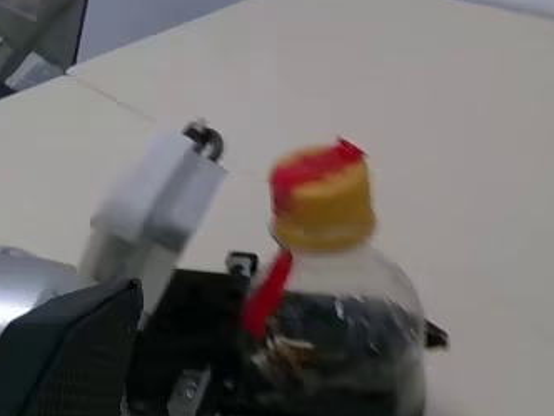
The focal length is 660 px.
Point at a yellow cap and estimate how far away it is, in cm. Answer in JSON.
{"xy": [321, 184], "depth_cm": 18.6}
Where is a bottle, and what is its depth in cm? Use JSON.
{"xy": [334, 323], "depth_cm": 21.1}
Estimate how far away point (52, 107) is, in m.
0.662
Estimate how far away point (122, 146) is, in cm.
57.3
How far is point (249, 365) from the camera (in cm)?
21.5
